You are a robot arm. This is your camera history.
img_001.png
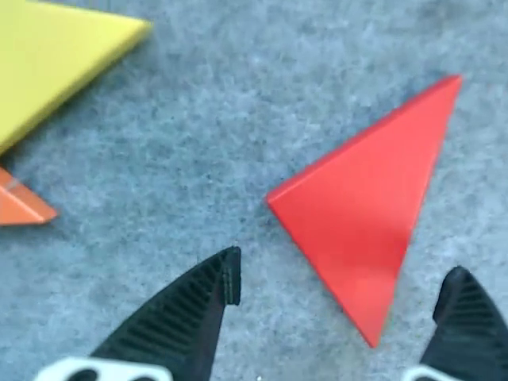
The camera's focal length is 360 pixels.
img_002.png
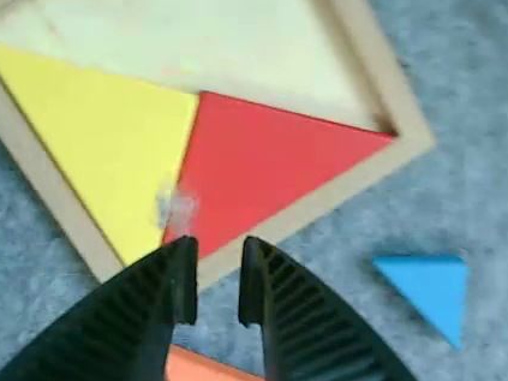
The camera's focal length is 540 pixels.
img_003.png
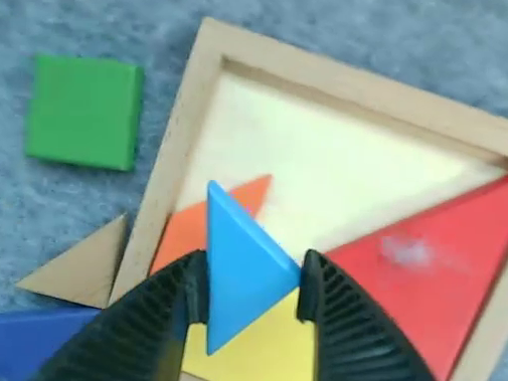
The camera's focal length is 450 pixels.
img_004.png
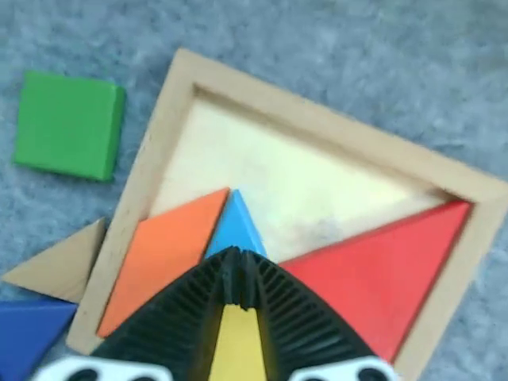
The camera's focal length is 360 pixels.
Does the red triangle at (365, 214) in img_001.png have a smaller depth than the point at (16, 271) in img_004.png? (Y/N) Y
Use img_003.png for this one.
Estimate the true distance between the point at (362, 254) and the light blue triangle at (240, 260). about 4.7cm
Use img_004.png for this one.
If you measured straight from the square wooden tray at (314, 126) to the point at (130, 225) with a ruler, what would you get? about 7.3cm
